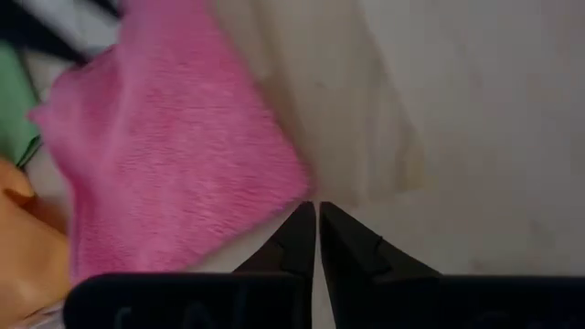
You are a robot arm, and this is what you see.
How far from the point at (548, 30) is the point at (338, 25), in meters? 0.083 meters
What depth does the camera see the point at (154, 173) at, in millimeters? 163 millimeters
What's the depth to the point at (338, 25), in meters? 0.142 meters
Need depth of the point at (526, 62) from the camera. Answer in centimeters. 11.3 centimeters
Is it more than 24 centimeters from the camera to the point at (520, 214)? Nope
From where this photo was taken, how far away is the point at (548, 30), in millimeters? 111 millimeters
